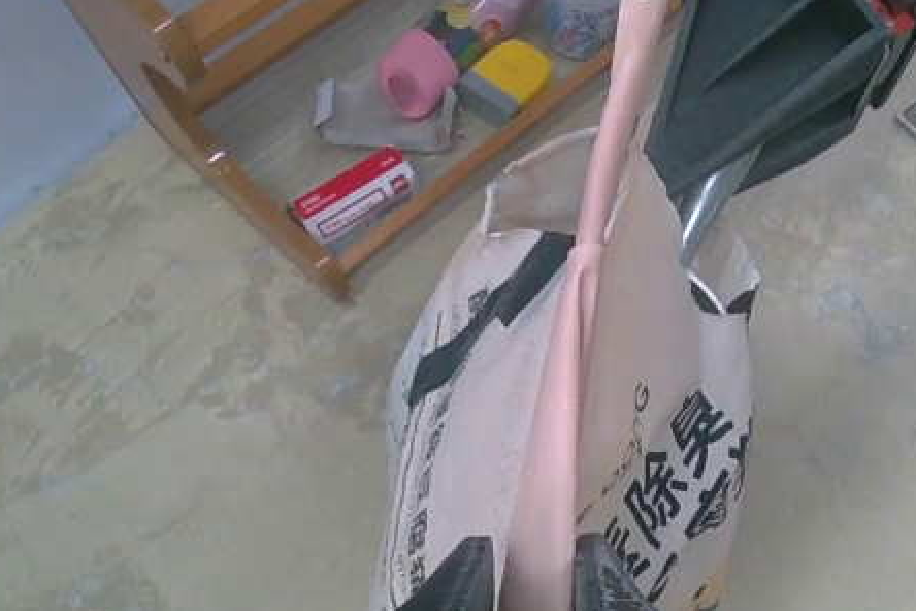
Q: Is the pointing axis of your fingers within 4.9 cm of the peach-pink bag near column 570, row 393?
A: Yes
